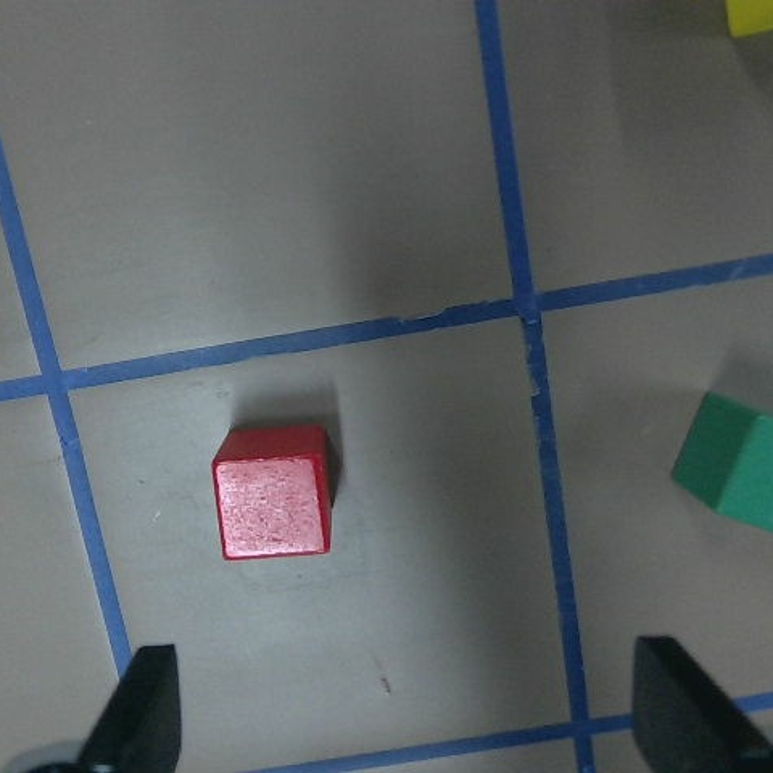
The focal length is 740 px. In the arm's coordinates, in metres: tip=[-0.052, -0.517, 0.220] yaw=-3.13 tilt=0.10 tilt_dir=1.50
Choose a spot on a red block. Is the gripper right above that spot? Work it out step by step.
Red block: pixel (271, 487)
Going straight down, the gripper lands at: (370, 414)
Gap right in the image ≈ -0.046 m
Gap up in the image ≈ -0.020 m
Image right, in the arm's axes = (cos(yaw), sin(yaw)) = (cos(-3.13), sin(-3.13)) = (-1.000, -0.012)
Image up, in the arm's axes = (-sin(yaw), cos(yaw)) = (0.012, -1.000)
Move = gap right × image right + gap up × image up = -0.046 × (-1.000, -0.012) + (-0.020) × (0.012, -1.000) = (0.046, 0.021) m
Target = tip + move = (-0.052, -0.517) + (0.046, 0.021) = (-0.006, -0.496) m
Length of the move = √(0.046² + 0.021²) = 0.051 m
Lined up (within 0.02 m)? 0.051 ≥ 0.02, so no
